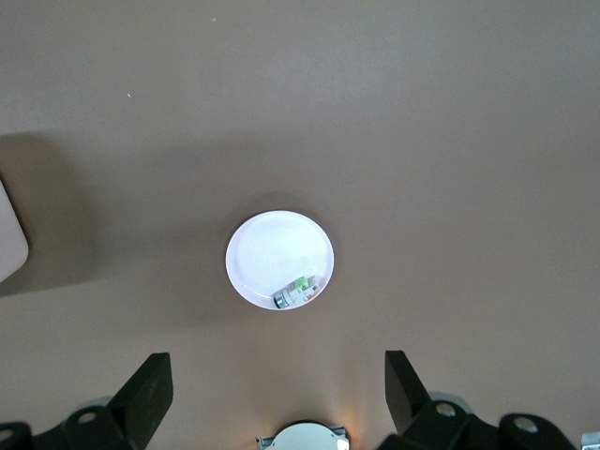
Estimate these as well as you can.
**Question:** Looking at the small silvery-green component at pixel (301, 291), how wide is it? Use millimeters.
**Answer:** approximately 39 mm

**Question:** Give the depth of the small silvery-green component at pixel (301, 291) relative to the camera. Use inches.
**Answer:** approximately 24.6 in

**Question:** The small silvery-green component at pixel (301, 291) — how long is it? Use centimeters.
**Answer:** approximately 8.2 cm

